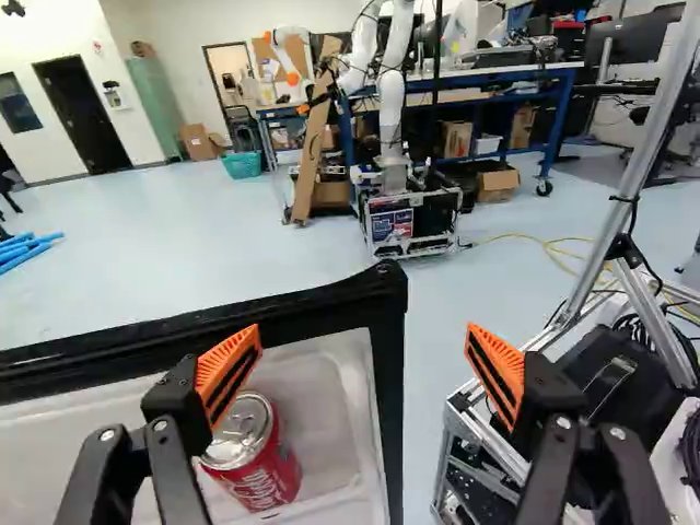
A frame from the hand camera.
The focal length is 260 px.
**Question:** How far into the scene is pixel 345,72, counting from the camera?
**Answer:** 1.27 metres

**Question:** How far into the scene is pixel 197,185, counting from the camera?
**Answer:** 3.81 metres

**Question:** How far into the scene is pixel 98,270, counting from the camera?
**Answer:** 1.94 metres

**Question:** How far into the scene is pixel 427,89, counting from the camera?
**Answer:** 1.80 metres

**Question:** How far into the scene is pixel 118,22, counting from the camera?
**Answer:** 4.21 metres

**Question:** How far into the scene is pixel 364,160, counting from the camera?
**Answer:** 2.15 metres

